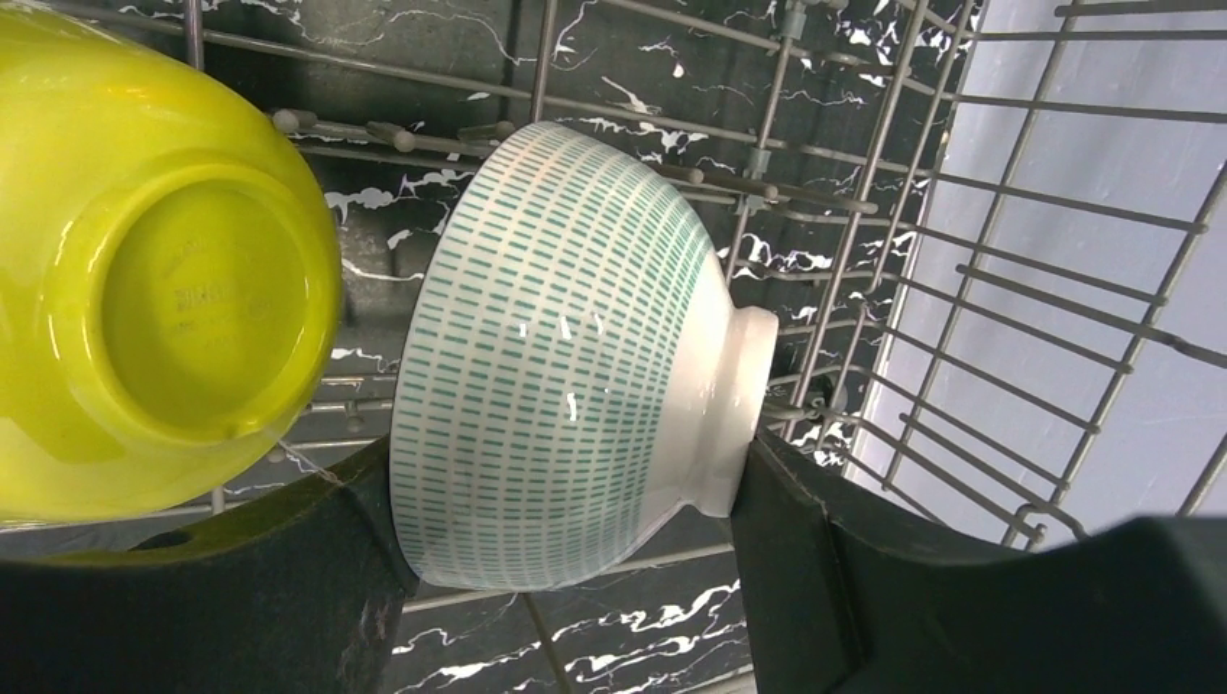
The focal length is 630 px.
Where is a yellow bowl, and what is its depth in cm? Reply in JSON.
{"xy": [172, 259], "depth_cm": 11.9}
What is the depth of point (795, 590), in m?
0.091
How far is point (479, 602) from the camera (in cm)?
38.2
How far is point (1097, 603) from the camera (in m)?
0.040
